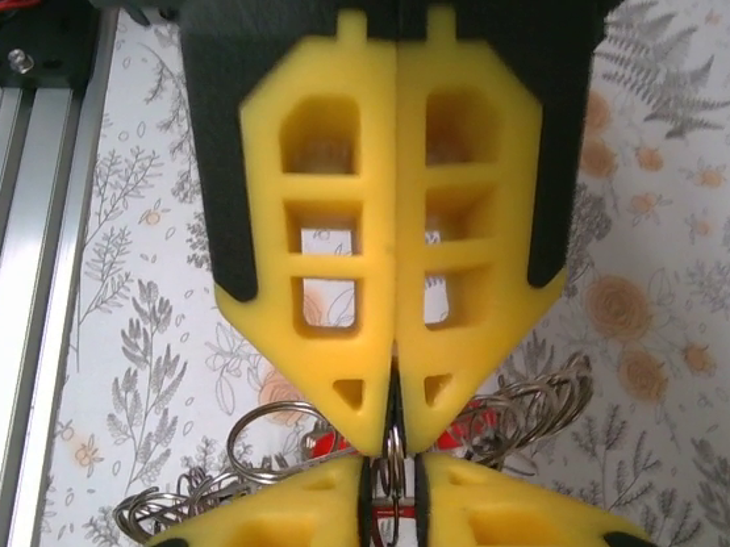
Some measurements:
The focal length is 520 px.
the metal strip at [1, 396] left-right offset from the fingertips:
0.194 metres to the left
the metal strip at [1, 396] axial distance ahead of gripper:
0.140 metres
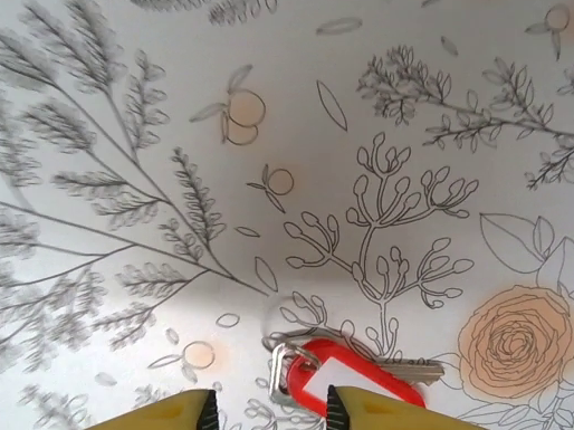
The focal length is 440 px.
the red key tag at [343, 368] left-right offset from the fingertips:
0.021 metres to the right
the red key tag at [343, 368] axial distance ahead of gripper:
0.030 metres
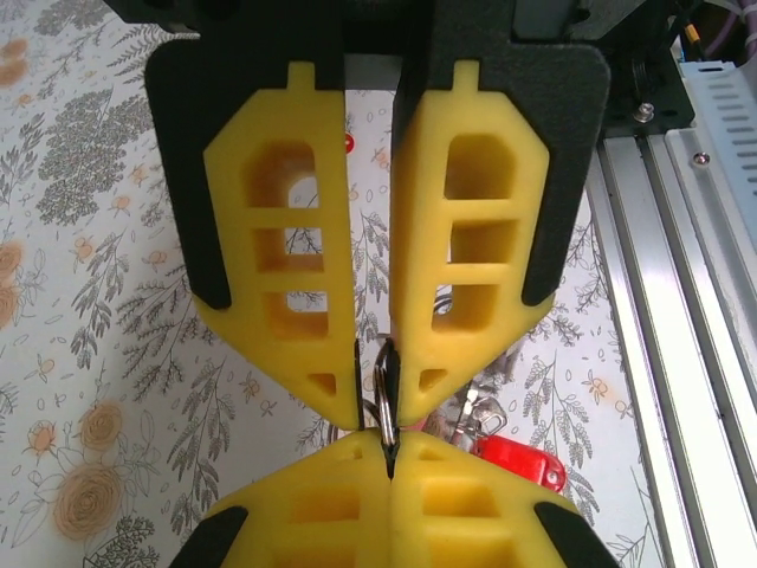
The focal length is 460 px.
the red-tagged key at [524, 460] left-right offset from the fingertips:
0.069 metres to the right
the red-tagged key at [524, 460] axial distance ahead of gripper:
0.099 metres
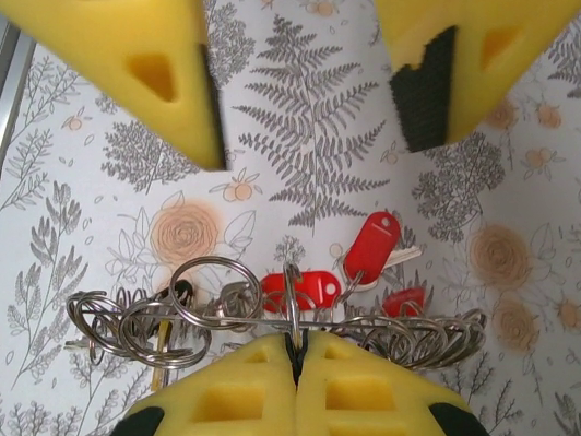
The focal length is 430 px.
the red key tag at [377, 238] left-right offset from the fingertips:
0.053 metres to the right
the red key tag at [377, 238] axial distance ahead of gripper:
0.151 metres
